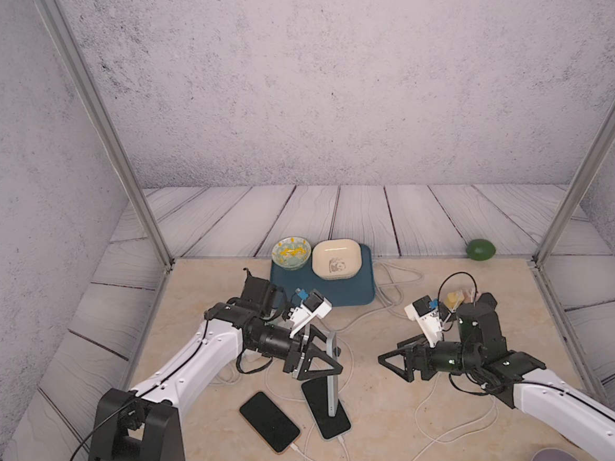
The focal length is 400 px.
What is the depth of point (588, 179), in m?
1.027
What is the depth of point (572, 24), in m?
0.797
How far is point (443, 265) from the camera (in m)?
1.230
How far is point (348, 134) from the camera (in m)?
0.971
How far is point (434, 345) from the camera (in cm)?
73.1
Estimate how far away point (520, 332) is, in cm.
106.3
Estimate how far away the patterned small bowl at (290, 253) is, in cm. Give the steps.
Actual size ~ 11.9 cm
Edges: (270, 253), (310, 253)
Apparent size = 310 - 270 = 40 px
Distance from the camera = focal length * actual size / apparent size = 400 * 11.9 / 40 = 119.0 cm
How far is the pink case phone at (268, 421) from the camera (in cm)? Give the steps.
Actual size ~ 15.4 cm
Edges: (246, 398), (291, 444)
Apparent size = sqrt((291 - 246)**2 + (444 - 398)**2) = 64 px
Distance from the camera = focal length * actual size / apparent size = 400 * 15.4 / 64 = 96.2 cm
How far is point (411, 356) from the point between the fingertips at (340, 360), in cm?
13.1
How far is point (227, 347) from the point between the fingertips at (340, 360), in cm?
23.4
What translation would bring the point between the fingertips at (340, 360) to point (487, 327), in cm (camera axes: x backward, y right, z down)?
10.0, 23.5, -7.1
